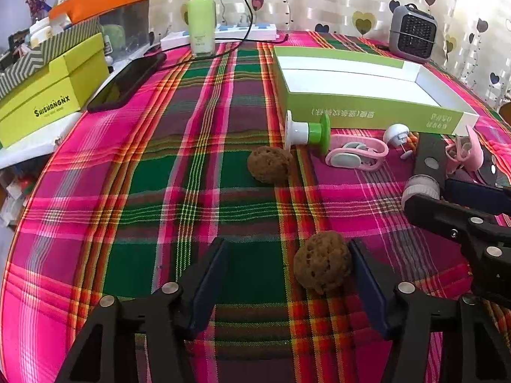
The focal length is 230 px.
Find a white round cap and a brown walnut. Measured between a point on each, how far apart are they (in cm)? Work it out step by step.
White round cap: at (421, 187), depth ~ 13.1 cm
Brown walnut: at (322, 266), depth ~ 10.1 cm
Offset in the image plane ~ 7.8 cm
Depth offset = 13.1 - 10.1 = 3.0 cm
Distance = sqrt(offset in the image plane**2 + depth offset**2) = sqrt(7.8**2 + 3.0**2) = 8.4 cm
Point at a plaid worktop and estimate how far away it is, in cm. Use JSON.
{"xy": [130, 191], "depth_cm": 14.5}
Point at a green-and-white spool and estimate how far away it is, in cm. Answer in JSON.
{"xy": [308, 133], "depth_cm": 16.2}
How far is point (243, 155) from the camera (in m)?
0.17
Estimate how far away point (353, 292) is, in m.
0.11
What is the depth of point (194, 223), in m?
0.13
